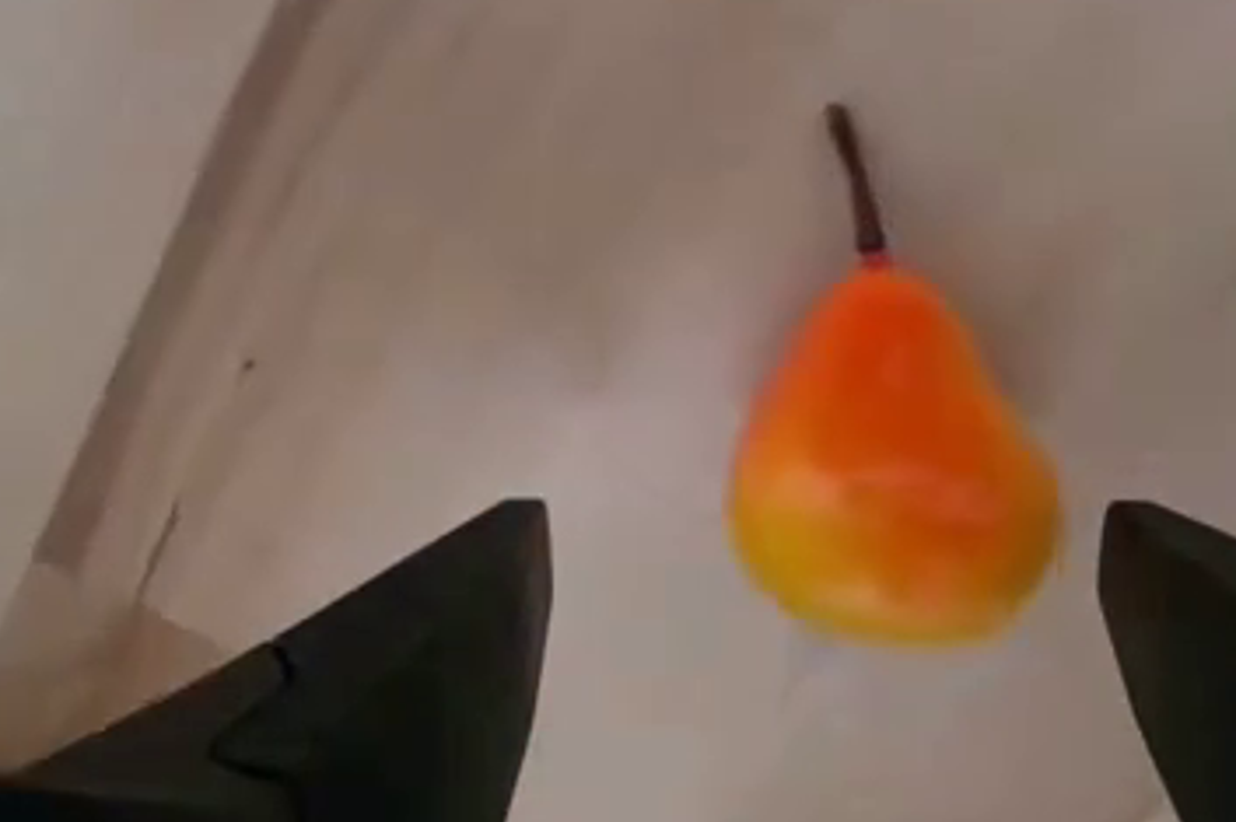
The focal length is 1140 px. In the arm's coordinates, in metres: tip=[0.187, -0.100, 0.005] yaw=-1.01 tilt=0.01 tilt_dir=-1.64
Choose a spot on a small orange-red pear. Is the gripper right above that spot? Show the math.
Small orange-red pear: at (898, 515)
Where the gripper would land: (835, 560)
Offset right in the picture ≈ 0.003 m
Offset up in the picture ≈ 0.011 m
Picture right, in the arm's axes = (cos(yaw), sin(yaw)) = (cos(-1.01), sin(-1.01)) = (0.532, -0.847)
Picture up, in the arm's axes = (-sin(yaw), cos(yaw)) = (0.847, 0.532)
Move = offset right · picture right + offset up · picture up = 0.003 · (0.532, -0.847) + 0.011 · (0.847, 0.532) = (0.011, 0.003) m
Target = tip + move = (0.187, -0.100) + (0.011, 0.003) = (0.198, -0.097) m
Distance to move = √(0.011² + 0.003²) = 0.011 m
Lined up (within 0.02 m)? 0.011 < 0.02, so yes
